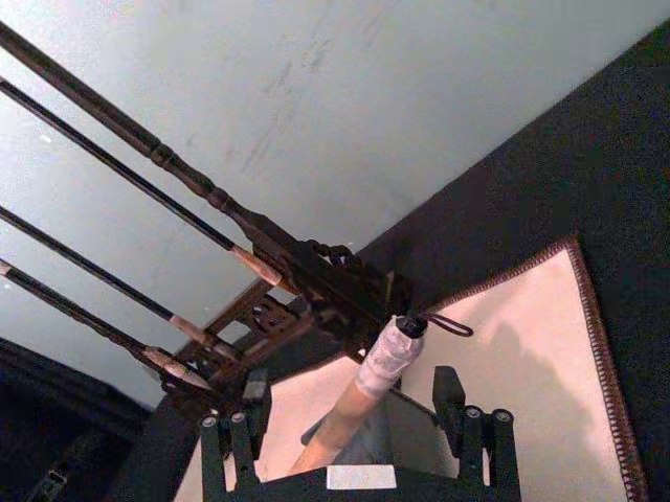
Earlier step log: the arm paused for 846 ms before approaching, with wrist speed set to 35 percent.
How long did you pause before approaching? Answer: I paused for 846 ms before approaching.
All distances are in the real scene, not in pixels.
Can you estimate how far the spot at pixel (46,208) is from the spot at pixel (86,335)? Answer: 35.5 centimeters
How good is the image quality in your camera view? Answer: The image is grainy and somewhat soft, with the dark areas showing little detail.
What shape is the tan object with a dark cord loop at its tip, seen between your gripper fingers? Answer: It is a long, straight cylinder, like a rod.
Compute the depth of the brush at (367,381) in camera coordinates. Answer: 15.0 centimeters
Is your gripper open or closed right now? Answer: It is open.
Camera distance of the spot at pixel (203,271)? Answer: 59.0 centimeters
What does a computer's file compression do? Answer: It encodes data more compactly so that a file takes up less storage space.
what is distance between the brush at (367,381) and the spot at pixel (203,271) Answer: 48.3 centimeters
